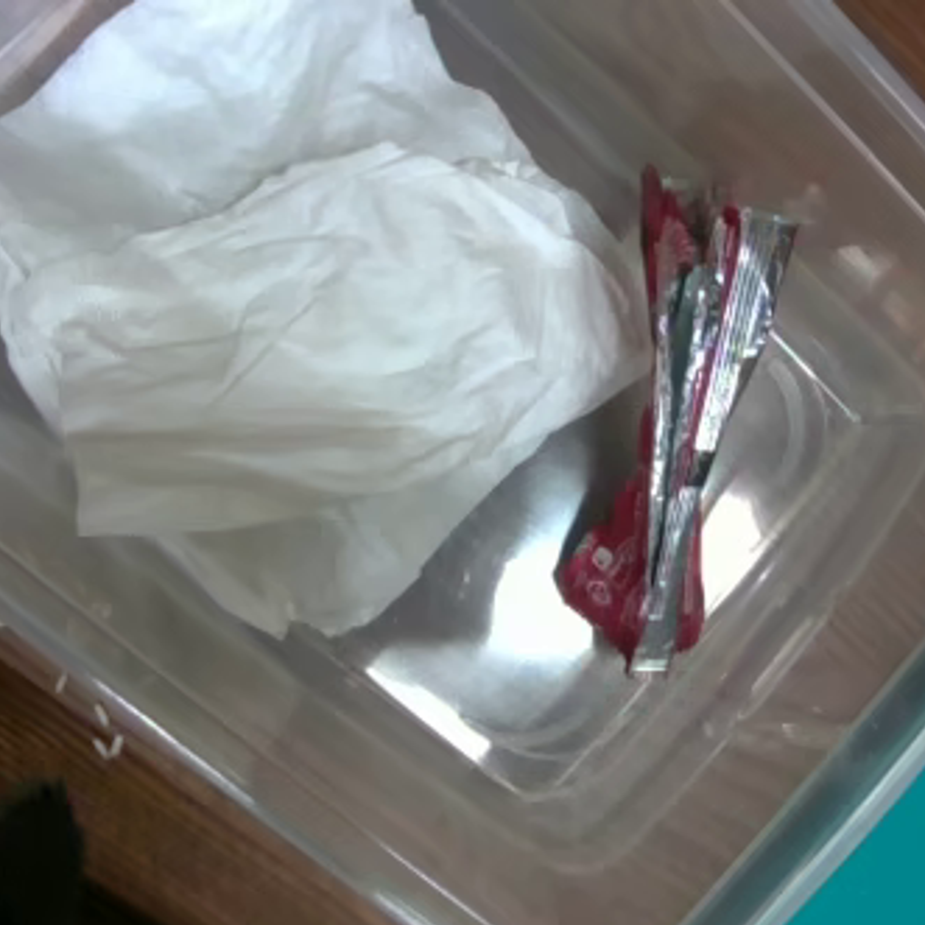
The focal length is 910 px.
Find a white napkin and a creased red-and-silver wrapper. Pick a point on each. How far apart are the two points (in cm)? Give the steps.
White napkin: at (319, 306), depth ≈ 22.5 cm
Creased red-and-silver wrapper: at (716, 241), depth ≈ 19.7 cm
Difference in the image plane ≈ 9.3 cm
Depth difference = 22.5 - 19.7 = 2.8 cm
Distance = √(difference in the image plane² + depth difference²) = √(9.3² + 2.8²) = 9.7 cm
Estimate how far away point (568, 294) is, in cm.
23.8
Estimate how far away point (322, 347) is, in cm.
22.4
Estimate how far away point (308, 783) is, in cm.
24.1
